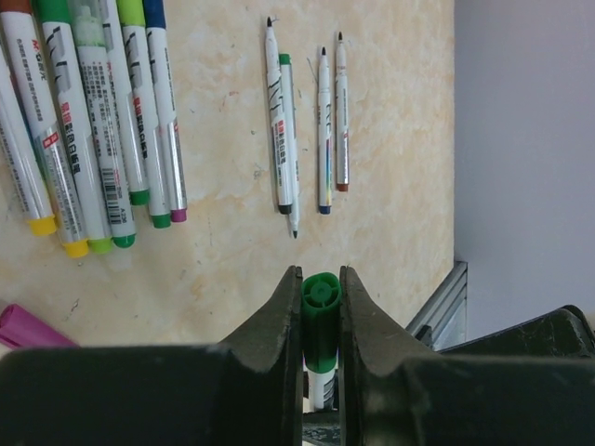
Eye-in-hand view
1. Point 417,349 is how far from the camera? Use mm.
~76 millimetres
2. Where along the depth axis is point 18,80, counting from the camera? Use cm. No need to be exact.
~16 centimetres
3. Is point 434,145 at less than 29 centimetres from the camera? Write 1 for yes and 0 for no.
0
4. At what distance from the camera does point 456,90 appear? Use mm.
~661 millimetres
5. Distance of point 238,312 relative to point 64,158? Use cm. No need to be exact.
~15 centimetres
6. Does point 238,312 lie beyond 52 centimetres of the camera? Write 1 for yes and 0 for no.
0
